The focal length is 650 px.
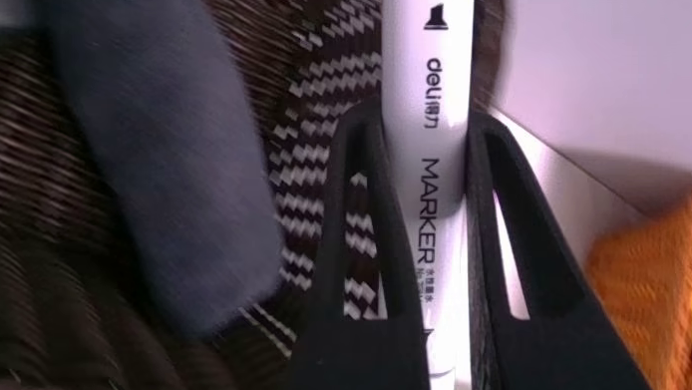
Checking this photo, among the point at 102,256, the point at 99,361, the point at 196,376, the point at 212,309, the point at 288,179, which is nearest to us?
the point at 99,361

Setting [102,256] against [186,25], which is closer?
[186,25]

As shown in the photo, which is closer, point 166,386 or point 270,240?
point 166,386

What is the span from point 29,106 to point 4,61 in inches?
0.68

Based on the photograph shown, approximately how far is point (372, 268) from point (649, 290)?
0.751 ft

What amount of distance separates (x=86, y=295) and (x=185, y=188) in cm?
4.7

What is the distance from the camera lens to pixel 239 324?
9.30 inches

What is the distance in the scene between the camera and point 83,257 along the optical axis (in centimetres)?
24.2

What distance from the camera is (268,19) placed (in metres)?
0.282

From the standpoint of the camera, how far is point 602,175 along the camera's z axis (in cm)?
45.0

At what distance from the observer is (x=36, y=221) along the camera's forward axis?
9.16 inches

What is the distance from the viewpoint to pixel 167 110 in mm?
212

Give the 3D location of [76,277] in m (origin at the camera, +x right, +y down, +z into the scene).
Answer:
(-0.091, 0.028, 0.223)

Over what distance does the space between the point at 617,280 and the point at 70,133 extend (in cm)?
32.8

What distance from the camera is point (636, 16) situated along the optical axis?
266mm

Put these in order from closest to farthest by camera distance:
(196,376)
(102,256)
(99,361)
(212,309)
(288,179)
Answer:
(99,361)
(196,376)
(212,309)
(102,256)
(288,179)

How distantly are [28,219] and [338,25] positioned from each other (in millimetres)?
141

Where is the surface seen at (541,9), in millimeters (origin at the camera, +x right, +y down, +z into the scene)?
(89, -84, 281)

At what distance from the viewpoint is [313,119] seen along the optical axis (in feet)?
0.875

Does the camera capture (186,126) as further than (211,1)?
No

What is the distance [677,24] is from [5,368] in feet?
0.884

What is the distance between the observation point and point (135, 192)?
21.5cm

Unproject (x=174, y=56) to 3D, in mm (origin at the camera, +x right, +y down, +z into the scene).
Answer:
(-56, -46, 211)
